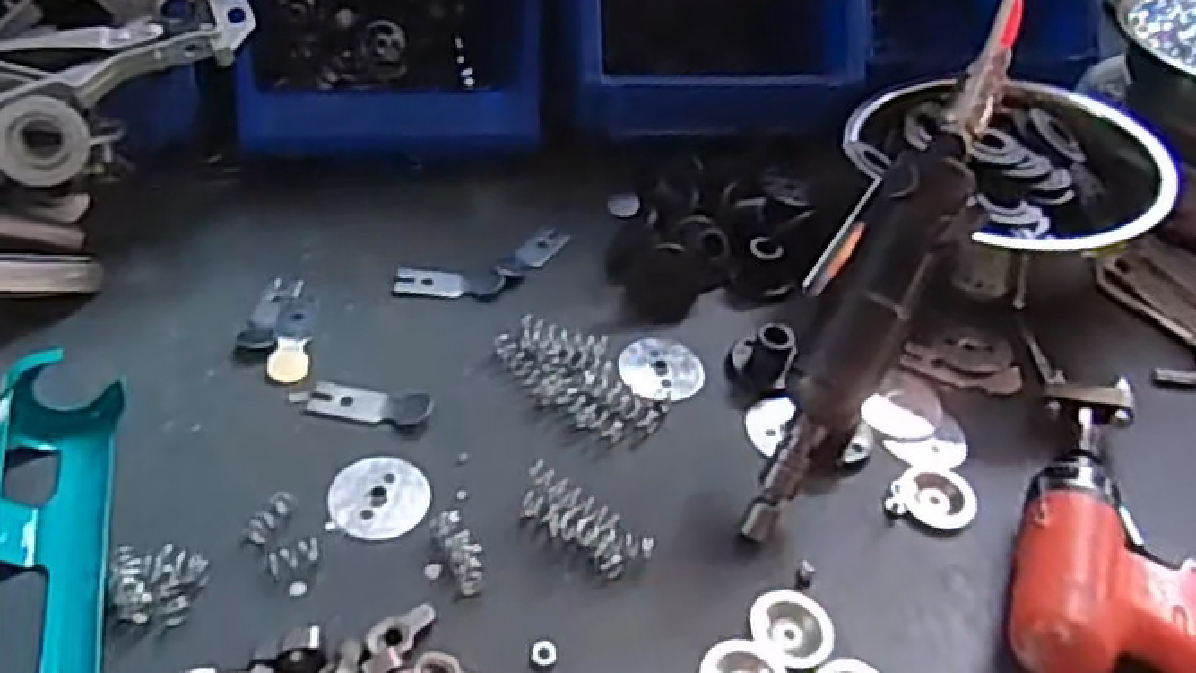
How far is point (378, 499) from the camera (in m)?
0.494
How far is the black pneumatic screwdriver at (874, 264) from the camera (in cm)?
50.6
